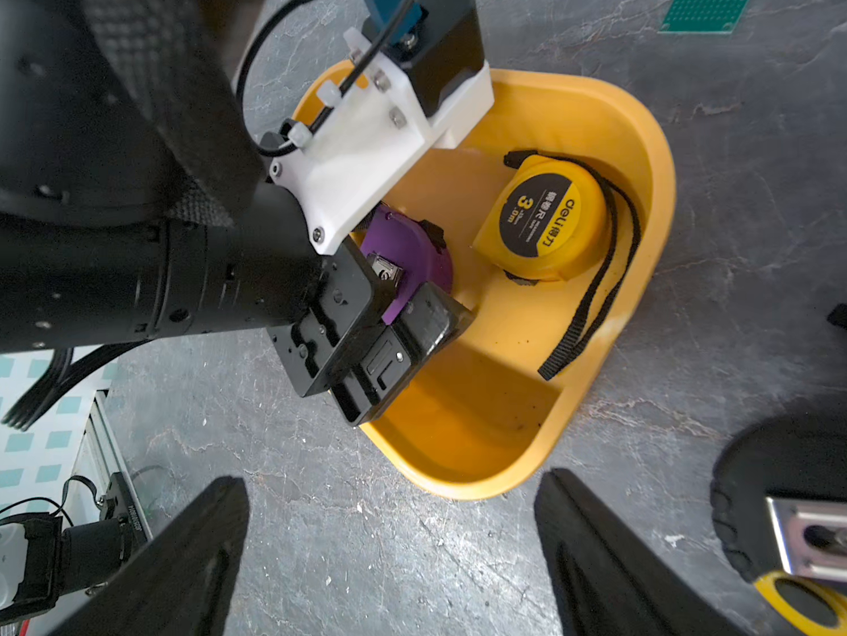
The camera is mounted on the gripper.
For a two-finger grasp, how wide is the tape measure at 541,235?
5.5 cm
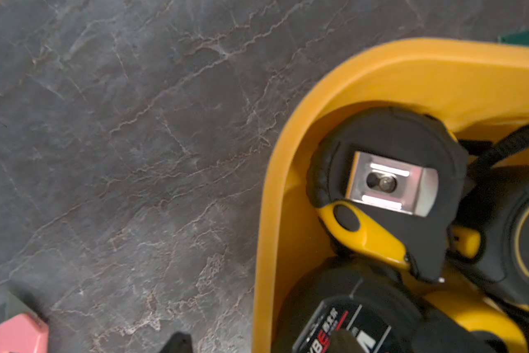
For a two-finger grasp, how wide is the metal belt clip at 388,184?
1.9 cm
